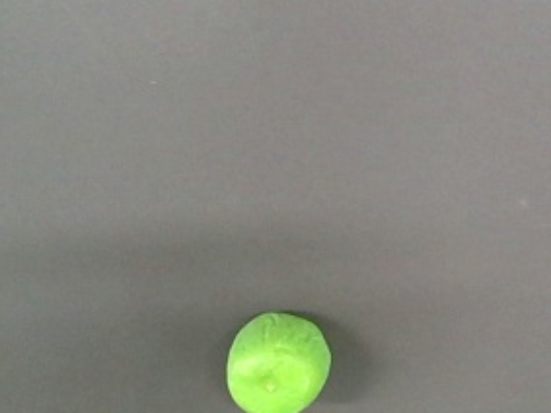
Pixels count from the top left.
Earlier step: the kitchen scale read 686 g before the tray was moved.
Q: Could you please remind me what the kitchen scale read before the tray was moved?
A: The kitchen scale read 686 g.
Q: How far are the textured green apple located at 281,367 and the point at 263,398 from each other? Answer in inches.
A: Looks like 1.0 inches.
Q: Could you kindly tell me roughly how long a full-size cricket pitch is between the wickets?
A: About 20 metres (22 yards).
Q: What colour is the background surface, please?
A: The background surface is grey.
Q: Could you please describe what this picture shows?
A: A rounded, bright green object with a slightly creased surface rests near the bottom edge of the view. The rest of the scene is a plain grey surface, with a soft shadow beside the object.
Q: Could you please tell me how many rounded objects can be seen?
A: There is one rounded object.
